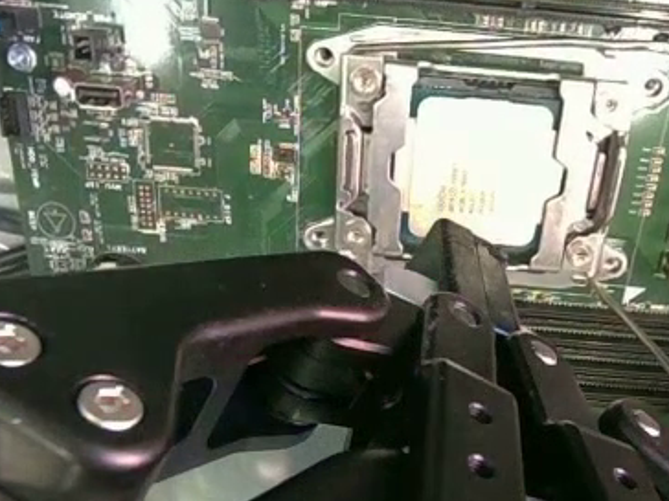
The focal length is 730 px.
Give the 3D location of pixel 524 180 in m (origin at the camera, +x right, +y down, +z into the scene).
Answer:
(0.057, -0.021, 0.214)

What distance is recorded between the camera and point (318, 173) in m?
0.230

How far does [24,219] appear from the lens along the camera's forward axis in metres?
0.249

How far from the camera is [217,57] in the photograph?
0.220 m

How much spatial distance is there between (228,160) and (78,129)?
1.85 inches

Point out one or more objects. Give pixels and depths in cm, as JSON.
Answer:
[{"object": "cpu", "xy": [475, 175], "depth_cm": 21.5}]

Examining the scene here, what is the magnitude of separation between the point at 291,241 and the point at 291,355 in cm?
13.5

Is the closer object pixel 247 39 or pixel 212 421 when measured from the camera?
pixel 212 421

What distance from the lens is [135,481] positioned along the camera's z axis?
0.226 feet

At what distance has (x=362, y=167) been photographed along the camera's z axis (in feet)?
0.726

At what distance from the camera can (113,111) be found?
0.754 feet

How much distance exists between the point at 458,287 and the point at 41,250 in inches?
6.53

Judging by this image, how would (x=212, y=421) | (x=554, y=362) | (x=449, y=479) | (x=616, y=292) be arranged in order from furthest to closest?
(x=616, y=292)
(x=554, y=362)
(x=212, y=421)
(x=449, y=479)

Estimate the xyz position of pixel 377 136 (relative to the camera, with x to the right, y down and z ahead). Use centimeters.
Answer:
(1.3, -3.3, 21.6)

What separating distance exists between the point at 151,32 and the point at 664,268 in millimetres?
173

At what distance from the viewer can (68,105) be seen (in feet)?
0.761

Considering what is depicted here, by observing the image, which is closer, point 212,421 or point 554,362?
point 212,421

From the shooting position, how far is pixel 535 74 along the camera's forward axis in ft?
0.674
